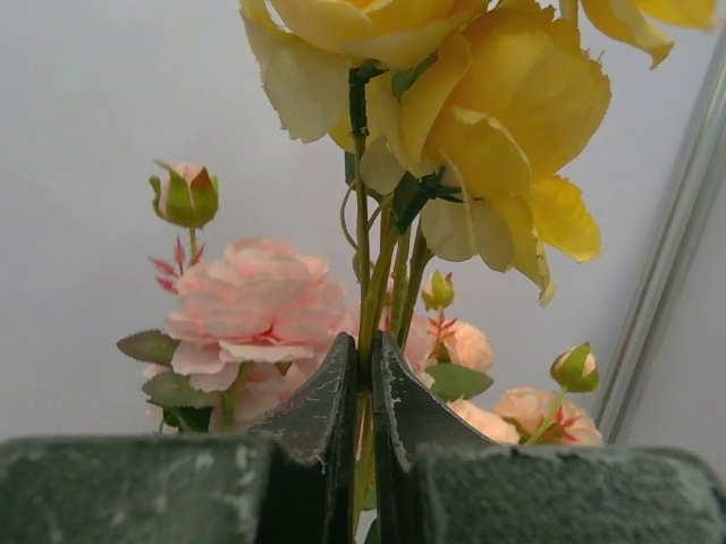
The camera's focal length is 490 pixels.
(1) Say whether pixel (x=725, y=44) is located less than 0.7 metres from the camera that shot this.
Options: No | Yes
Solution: Yes
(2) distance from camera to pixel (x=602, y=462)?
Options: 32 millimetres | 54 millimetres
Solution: 32 millimetres
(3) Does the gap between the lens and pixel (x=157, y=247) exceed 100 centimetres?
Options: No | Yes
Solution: No
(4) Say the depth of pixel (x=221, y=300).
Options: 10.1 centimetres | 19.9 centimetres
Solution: 19.9 centimetres
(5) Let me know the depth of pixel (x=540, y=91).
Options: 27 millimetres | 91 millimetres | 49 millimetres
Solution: 91 millimetres
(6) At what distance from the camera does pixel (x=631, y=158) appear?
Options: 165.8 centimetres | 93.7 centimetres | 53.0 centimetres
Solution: 53.0 centimetres
